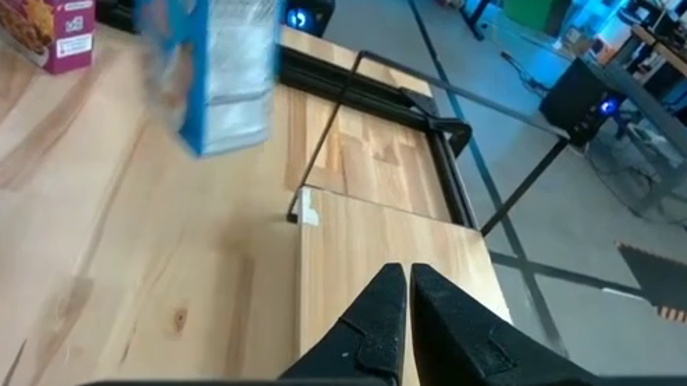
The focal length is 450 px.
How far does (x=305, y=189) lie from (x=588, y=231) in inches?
100.04

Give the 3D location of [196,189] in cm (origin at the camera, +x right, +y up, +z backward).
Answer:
(-13.2, 0.3, -41.9)

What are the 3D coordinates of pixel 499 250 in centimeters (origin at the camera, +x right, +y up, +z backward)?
(72.1, -26.5, -202.7)

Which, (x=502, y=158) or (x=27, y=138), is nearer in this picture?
(x=27, y=138)

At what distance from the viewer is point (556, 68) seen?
3.95 metres

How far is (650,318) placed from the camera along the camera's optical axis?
208.3 centimetres

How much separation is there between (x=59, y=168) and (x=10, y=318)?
138mm

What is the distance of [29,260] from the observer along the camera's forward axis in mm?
315

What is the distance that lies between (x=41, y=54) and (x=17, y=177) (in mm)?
153

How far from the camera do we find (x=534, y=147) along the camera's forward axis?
3083 millimetres

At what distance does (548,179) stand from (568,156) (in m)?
0.53

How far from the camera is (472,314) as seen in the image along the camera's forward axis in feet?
0.25

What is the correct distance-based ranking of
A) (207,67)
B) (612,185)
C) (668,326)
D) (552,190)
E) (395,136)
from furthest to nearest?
(612,185) → (552,190) → (668,326) → (395,136) → (207,67)

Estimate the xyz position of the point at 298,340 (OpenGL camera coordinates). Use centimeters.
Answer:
(-3.0, -9.8, -29.8)

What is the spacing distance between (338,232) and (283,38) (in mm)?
424

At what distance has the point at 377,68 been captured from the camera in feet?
2.52

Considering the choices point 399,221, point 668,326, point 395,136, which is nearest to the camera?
point 399,221

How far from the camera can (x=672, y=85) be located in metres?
3.15

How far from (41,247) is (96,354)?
0.303 ft

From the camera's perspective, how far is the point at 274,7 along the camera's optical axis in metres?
0.22

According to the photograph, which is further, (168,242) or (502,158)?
(502,158)

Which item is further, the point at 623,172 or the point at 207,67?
the point at 623,172

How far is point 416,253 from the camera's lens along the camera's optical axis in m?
0.40
